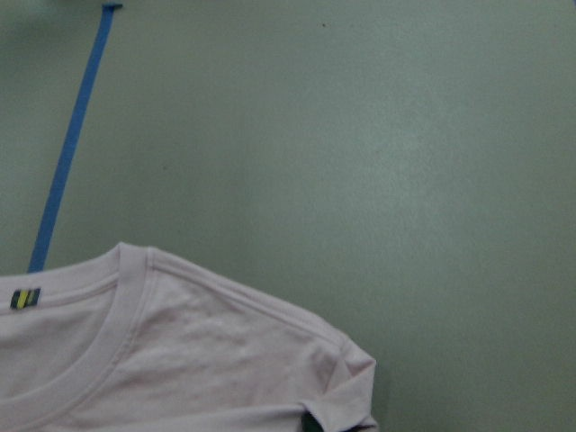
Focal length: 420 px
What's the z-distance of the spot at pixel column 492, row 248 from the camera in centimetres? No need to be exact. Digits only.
26
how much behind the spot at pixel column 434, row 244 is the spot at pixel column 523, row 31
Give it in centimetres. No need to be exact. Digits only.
7
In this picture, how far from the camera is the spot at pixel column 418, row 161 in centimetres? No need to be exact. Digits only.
29
